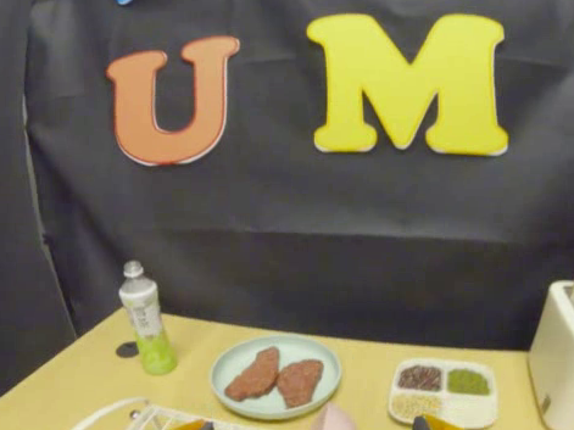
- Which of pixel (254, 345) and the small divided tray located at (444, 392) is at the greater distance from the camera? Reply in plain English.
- Seen from the camera, of pixel (254, 345) and the small divided tray located at (444, 392) the further one is pixel (254, 345).
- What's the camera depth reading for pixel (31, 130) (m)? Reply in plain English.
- The distance from the camera to pixel (31, 130) comes out to 0.792 m.
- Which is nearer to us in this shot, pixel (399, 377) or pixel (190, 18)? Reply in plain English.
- For pixel (399, 377) versus pixel (190, 18), closer to the camera is pixel (399, 377).
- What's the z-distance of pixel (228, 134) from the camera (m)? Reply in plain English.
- From where the picture was taken, pixel (228, 134) is about 0.711 m away.
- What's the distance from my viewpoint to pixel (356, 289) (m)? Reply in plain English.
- The camera is separated from pixel (356, 289) by 0.707 m.
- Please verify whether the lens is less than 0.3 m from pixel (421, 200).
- no
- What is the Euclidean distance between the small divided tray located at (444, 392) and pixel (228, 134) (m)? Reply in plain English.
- The small divided tray located at (444, 392) and pixel (228, 134) sit about 0.611 m from each other.
